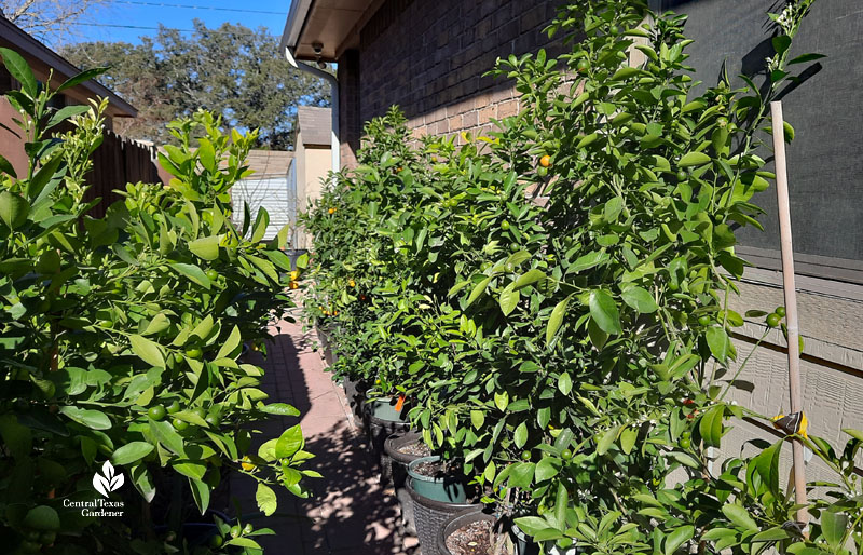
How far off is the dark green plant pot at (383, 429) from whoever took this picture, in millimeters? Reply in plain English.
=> The dark green plant pot at (383, 429) lies at roughly 3373 millimeters from the camera.
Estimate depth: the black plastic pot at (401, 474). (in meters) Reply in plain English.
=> The distance between the lens and the black plastic pot at (401, 474) is 3.043 meters.
